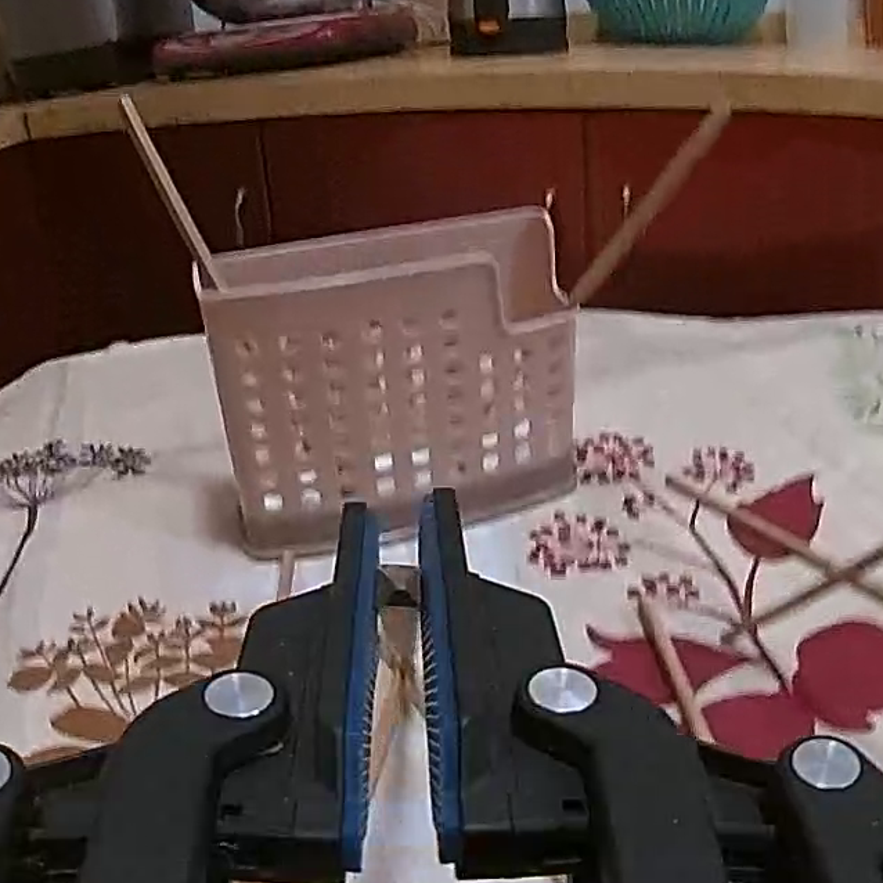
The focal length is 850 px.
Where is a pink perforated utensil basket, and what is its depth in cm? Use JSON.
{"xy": [385, 367], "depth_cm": 39.9}
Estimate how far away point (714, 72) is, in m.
0.748
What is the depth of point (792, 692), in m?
0.298
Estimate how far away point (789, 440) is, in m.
0.484
